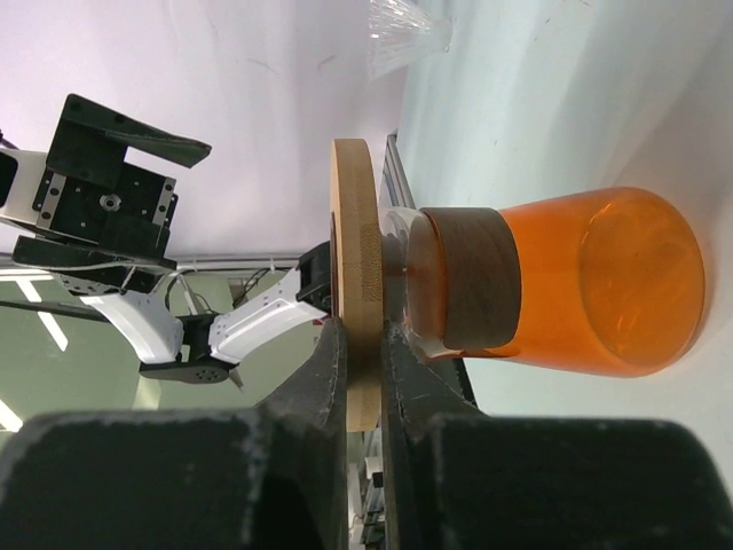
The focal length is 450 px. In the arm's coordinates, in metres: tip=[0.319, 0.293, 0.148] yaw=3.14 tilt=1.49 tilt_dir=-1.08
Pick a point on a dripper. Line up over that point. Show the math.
Dripper: pixel (401, 29)
Spot straight below the gripper: (720, 329)
Gap right in the image ≈ -0.257 m
Gap up in the image ≈ 0.335 m
Image right, in the arm's axes = (cos(yaw), sin(yaw)) = (cos(3.14), sin(3.14)) = (-1.000, 0.002)
Image up, in the arm's axes = (-sin(yaw), cos(yaw)) = (-0.002, -1.000)
Move = gap right × image right + gap up × image up = -0.257 × (-1.000, 0.002) + 0.335 × (-0.002, -1.000) = (0.256, -0.336) m
Goal = tip + move = (0.319, 0.293) + (0.256, -0.336) = (0.575, -0.043) m
Length of the move = √(0.256² + (-0.336)²) = 0.422 m
Lined up before moving (within 0.02 m)? 0.422 ≥ 0.02, so no
